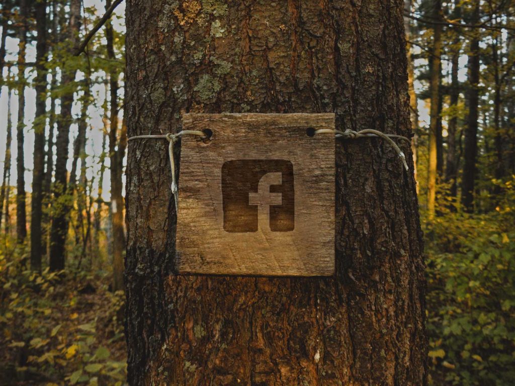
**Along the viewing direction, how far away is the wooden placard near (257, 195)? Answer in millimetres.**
758mm

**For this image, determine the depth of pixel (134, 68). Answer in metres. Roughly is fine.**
0.91m

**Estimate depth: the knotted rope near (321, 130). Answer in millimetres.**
764mm

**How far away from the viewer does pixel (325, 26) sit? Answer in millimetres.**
829mm

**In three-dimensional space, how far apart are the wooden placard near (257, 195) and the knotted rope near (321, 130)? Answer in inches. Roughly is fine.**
5in

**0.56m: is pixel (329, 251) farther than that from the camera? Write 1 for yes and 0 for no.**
1

